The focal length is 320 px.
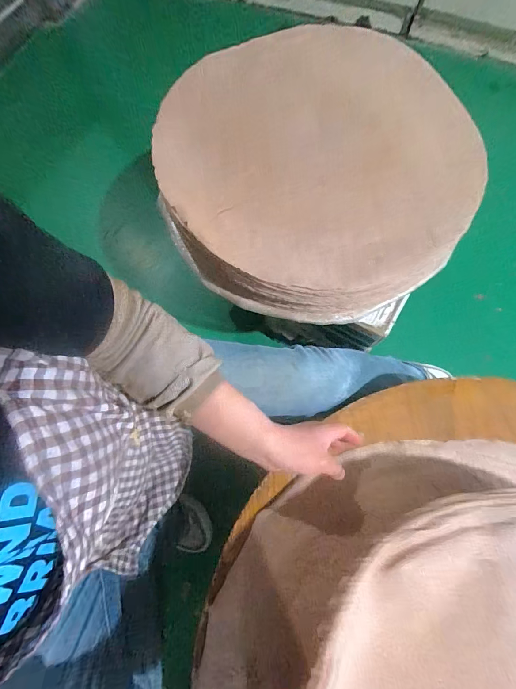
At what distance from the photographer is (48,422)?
21.2 cm

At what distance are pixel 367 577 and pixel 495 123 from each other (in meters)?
1.624

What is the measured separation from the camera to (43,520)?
215 millimetres

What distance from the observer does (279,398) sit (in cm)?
43.3

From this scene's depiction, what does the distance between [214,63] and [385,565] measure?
2.670 ft

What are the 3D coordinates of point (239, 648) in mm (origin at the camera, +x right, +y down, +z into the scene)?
(-23, 367, 388)

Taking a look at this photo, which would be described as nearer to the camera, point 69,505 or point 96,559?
point 69,505

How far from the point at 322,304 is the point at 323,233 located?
0.110m

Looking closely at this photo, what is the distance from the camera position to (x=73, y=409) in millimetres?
239

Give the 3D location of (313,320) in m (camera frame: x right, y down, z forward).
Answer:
(0.098, -0.042, 0.560)

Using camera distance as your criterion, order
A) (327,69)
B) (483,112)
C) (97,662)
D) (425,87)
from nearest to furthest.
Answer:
(97,662) < (425,87) < (327,69) < (483,112)

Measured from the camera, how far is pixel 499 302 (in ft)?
3.451

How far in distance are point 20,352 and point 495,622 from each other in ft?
1.457

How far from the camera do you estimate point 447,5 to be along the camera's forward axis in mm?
1007

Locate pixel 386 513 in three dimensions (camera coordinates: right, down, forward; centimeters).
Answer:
(17.0, 22.3, 42.4)

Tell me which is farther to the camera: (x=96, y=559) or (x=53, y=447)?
(x=96, y=559)

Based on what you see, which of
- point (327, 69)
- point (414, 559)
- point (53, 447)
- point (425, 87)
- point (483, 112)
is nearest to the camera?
point (53, 447)

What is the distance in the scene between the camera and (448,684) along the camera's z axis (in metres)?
0.288

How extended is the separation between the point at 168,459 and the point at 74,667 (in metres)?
0.256

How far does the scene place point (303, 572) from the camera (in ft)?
1.342

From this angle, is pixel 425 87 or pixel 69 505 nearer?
pixel 69 505

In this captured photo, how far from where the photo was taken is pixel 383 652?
29.5cm

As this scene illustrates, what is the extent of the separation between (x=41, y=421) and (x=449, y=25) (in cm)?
156.7
